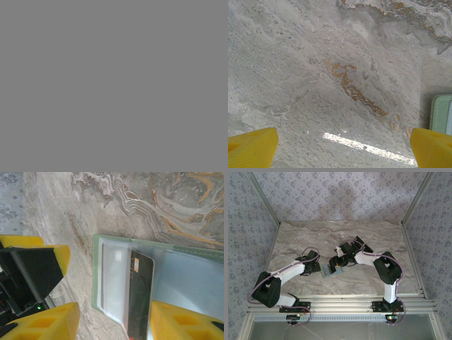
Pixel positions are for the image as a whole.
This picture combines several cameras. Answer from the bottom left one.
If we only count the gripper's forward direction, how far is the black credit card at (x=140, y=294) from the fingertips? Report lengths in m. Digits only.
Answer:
0.027
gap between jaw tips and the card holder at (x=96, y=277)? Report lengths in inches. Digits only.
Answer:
4.1
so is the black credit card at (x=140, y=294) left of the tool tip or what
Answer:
No.
